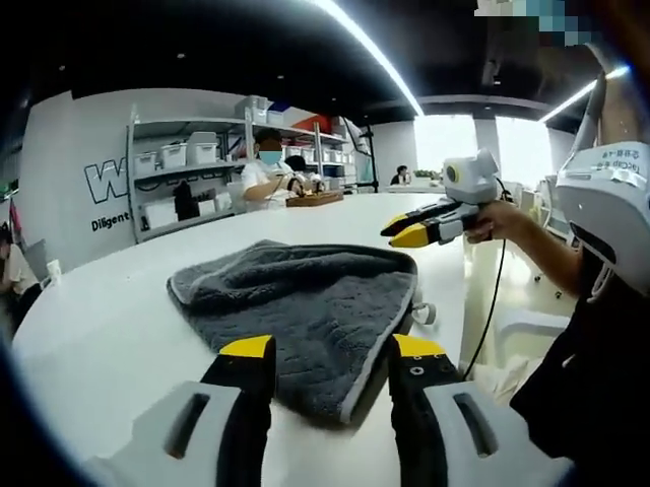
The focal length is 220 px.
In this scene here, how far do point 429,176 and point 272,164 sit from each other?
2.965 metres

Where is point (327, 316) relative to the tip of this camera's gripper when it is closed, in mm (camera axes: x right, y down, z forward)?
(1, 19, 74)

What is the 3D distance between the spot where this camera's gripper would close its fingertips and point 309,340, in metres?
0.055

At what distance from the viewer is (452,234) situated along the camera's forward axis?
0.253 m

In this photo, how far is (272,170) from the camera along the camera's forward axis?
1.600m

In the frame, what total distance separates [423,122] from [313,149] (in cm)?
354.2

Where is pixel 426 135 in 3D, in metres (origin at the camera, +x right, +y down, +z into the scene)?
(2.679, -2.979, 4.942)

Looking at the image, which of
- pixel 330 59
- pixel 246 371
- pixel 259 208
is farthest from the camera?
pixel 330 59

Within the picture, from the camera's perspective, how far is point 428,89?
354.2 centimetres

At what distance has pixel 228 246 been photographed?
1.799 feet

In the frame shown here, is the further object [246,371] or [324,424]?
[324,424]

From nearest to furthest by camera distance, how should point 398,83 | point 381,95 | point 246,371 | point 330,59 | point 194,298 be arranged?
1. point 246,371
2. point 194,298
3. point 330,59
4. point 398,83
5. point 381,95

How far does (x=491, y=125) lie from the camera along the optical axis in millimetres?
3888

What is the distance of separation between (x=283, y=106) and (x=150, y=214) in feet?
10.554

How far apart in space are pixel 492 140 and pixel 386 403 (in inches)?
256.58

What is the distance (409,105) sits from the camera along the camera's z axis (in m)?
4.341

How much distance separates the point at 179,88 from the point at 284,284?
11.033 ft

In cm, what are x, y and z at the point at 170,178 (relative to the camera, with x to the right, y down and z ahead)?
(-198.1, -81.9, 205.6)

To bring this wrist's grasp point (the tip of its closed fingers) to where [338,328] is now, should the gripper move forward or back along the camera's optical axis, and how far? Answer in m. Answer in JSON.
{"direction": "forward", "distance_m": 0.051}

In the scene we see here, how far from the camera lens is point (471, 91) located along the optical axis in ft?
10.112

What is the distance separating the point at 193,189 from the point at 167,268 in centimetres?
256.6

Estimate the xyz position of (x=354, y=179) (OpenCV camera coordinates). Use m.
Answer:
(0.657, -1.616, 5.193)

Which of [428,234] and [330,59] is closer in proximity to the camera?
[428,234]

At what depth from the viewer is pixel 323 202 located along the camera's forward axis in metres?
1.302

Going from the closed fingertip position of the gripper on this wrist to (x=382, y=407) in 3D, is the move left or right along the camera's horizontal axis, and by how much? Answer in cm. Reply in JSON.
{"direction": "right", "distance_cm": 3.9}

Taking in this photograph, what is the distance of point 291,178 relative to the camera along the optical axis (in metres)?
1.340
